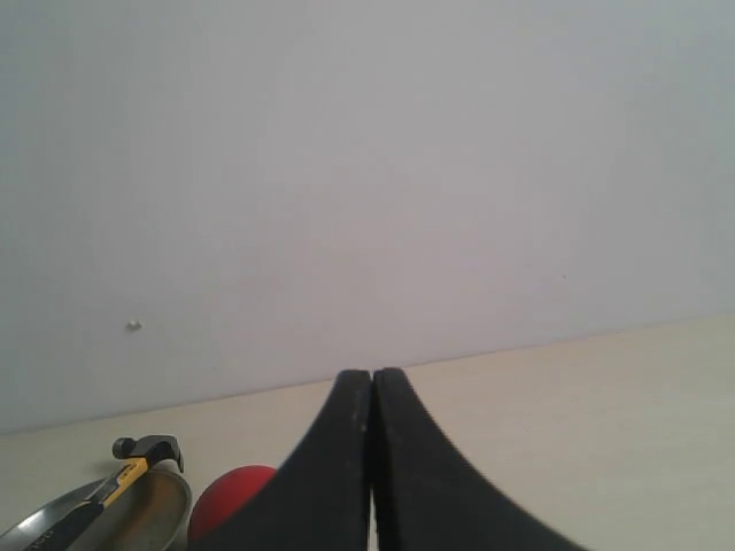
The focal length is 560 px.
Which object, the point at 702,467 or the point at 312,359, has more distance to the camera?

the point at 312,359

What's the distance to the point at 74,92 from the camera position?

62.5 centimeters

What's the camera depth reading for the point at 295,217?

64.7 centimeters

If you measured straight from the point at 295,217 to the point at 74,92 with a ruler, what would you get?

27.5 centimeters

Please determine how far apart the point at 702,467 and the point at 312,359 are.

42.7 centimeters

